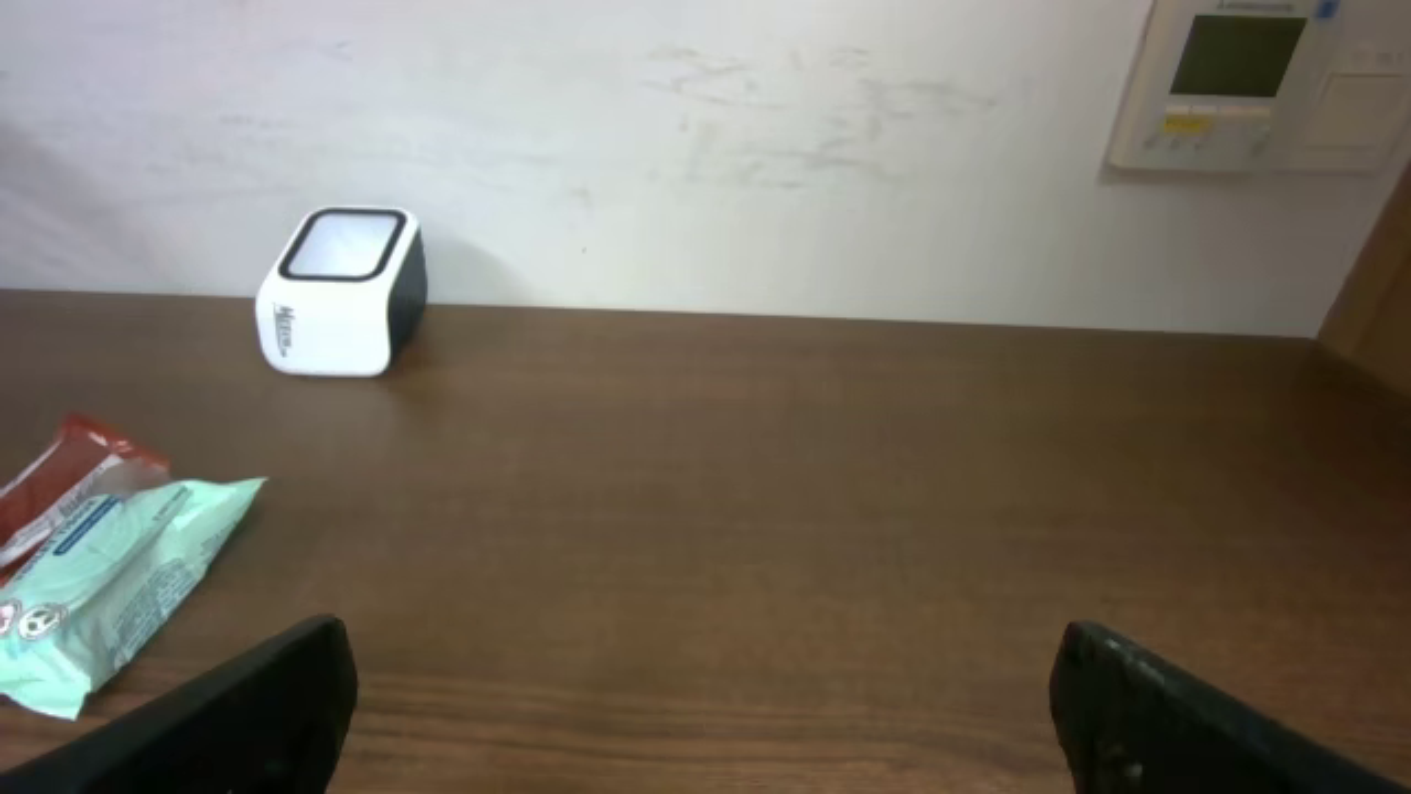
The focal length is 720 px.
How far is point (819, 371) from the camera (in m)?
0.544
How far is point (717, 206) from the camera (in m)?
0.590
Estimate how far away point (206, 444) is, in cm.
43.1
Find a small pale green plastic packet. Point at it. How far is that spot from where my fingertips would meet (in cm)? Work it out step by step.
Where the fingertips would meet: at (697, 657), depth ≈ 9.5 cm
Small pale green plastic packet: at (100, 587), depth ≈ 27.4 cm
Ahead = object depth - fingertip depth = 27.4 - 9.5 = 17.9 cm
Right of the fingertips ≈ -23.1 cm
Down from the fingertips ≈ 4.0 cm
Total distance = √(ahead² + right² + down²) = √(17.9² + (-23.1)² + 4.0²) = 29.5 cm
